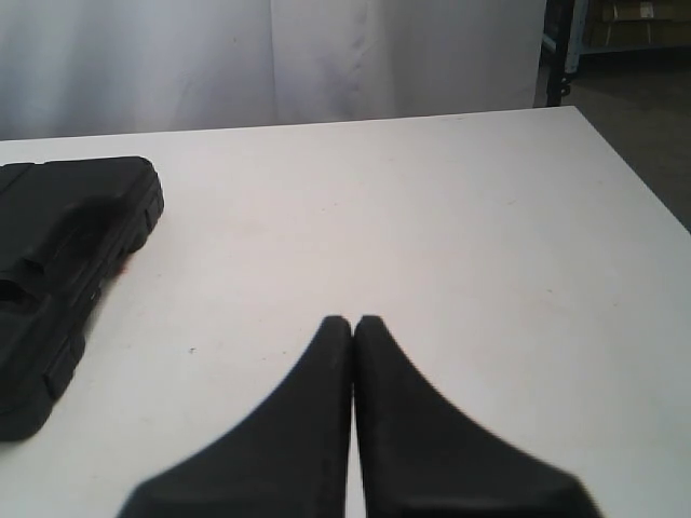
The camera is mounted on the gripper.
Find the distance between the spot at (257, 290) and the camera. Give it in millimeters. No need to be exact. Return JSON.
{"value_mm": 413}
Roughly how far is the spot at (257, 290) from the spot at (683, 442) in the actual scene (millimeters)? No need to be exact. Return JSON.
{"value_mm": 288}
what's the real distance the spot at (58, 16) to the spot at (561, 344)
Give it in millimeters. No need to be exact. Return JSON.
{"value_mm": 766}
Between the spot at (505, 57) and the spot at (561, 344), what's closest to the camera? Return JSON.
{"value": "spot at (561, 344)"}
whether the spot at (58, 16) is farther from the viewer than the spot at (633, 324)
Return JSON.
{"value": true}
